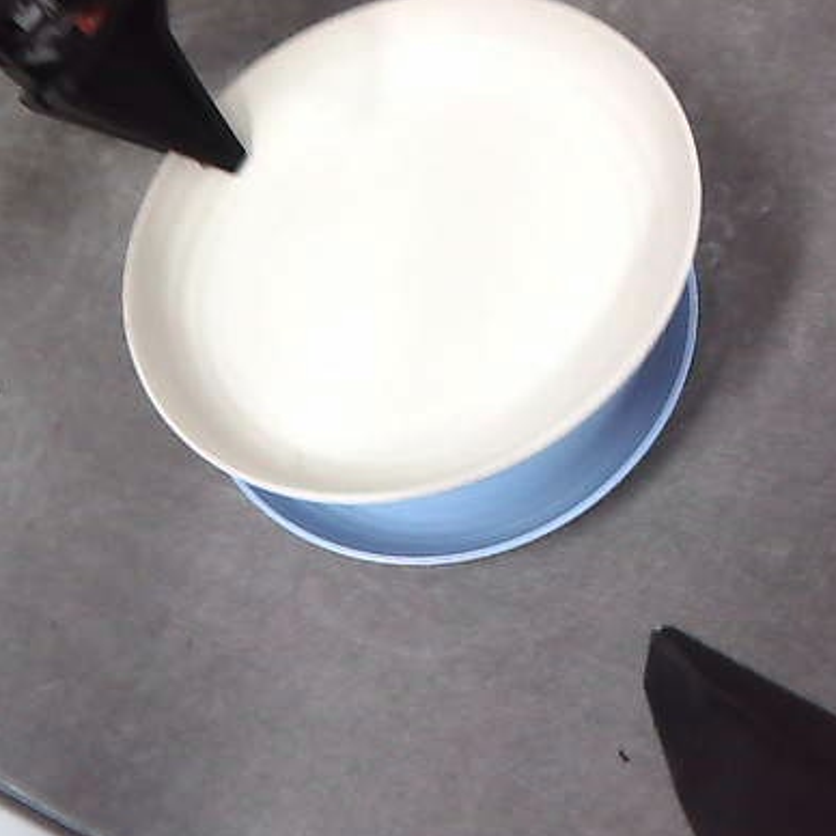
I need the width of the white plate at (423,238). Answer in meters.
Approximately 0.203 m.
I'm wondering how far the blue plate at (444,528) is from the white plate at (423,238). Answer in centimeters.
About 11.1 cm, straight-line.
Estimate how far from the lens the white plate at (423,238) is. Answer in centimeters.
Approximately 37.0 cm.
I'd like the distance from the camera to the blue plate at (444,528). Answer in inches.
14.4 in, roughly.
